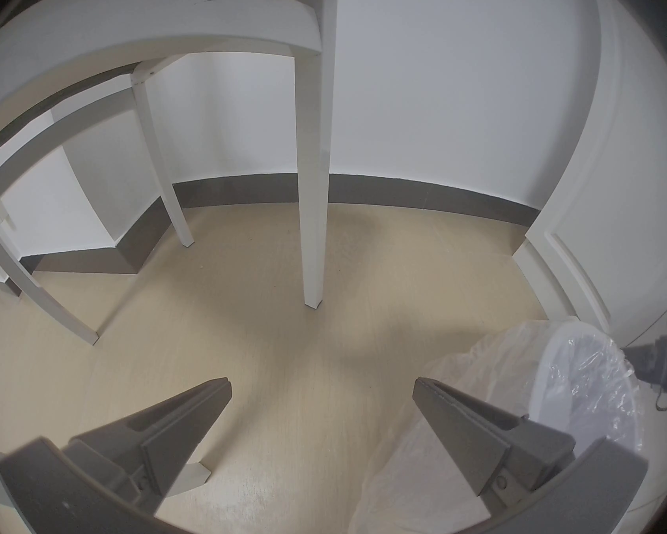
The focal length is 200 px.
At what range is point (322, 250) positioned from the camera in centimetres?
28.1

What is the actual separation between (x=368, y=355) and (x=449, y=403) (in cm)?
26.8

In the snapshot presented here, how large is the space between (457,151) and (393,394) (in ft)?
2.11

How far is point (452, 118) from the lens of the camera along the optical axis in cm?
43.8

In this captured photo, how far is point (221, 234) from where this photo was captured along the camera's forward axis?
491mm

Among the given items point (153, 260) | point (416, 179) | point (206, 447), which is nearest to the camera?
point (206, 447)

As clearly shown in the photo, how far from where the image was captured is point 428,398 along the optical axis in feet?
0.26

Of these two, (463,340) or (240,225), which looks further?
(240,225)

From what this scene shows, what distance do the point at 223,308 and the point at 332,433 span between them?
28.6 centimetres

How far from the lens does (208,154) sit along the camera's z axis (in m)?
0.47

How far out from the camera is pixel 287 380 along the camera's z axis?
0.907 feet

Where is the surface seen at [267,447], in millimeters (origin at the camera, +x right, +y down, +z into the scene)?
(-87, 244, 207)

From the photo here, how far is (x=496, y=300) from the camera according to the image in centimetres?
41.6

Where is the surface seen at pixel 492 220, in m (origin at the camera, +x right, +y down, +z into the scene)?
(0.621, -0.190, 0.678)

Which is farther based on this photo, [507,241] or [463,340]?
[507,241]

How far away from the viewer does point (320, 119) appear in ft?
0.52

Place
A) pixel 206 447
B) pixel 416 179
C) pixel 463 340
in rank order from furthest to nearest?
pixel 416 179
pixel 463 340
pixel 206 447

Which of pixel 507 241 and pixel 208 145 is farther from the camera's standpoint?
pixel 507 241

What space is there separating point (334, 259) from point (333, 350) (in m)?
0.21

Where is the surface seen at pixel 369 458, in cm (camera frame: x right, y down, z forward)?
(5.4, 25.9, 20.8)

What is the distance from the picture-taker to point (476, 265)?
0.49 m

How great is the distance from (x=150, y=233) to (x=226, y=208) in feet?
0.77

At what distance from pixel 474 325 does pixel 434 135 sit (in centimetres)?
48.9
